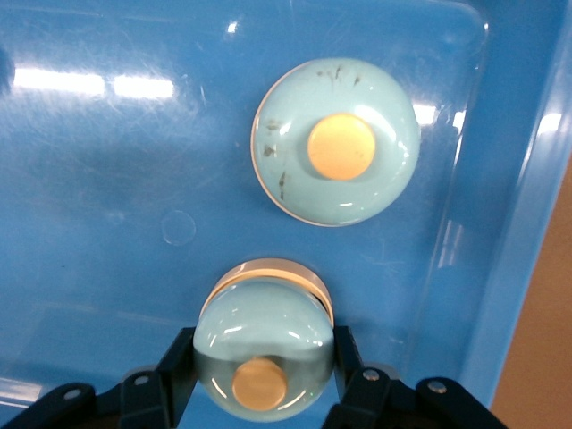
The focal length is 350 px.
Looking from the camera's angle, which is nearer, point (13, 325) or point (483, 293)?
point (483, 293)

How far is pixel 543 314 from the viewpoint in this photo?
15.5 centimetres

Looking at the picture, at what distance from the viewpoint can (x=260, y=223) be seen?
0.153 meters

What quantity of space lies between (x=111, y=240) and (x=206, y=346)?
70mm

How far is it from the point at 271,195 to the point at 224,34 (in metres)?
0.070

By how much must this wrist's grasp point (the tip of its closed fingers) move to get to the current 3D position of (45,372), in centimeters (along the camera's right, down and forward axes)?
(-11.1, 1.9, 0.8)

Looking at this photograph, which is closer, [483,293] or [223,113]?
[483,293]

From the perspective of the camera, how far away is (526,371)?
16.0 centimetres

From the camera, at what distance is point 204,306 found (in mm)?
147

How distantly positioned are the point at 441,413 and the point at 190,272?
11.2 centimetres

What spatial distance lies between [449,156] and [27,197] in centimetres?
18.7

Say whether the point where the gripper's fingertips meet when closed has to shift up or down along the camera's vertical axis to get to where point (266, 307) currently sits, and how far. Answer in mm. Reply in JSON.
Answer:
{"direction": "up", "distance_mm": 26}

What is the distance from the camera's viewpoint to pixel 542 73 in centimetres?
11.2

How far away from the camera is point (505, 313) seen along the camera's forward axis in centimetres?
12.3

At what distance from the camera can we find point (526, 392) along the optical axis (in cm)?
16.2

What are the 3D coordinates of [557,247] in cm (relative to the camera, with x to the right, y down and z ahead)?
(11.7, 1.4, 14.9)

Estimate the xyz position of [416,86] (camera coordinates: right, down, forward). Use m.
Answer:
(0.052, -0.052, 0.139)

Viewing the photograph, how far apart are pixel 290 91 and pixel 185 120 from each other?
0.057m

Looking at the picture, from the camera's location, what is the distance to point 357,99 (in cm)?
10.6

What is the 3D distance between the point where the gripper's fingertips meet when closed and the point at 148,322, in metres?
0.056

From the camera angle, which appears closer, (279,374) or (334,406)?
(334,406)

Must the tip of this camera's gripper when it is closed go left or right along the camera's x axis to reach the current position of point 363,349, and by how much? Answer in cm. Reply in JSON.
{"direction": "right", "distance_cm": 4.6}

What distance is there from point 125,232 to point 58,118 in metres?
0.057

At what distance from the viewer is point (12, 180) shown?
0.155m

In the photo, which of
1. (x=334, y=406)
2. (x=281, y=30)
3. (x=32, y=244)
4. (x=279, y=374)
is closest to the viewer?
(x=334, y=406)

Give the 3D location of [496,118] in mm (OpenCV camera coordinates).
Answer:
(77, -36, 127)

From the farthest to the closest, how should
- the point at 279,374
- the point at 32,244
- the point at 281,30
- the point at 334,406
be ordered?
the point at 32,244 → the point at 281,30 → the point at 279,374 → the point at 334,406
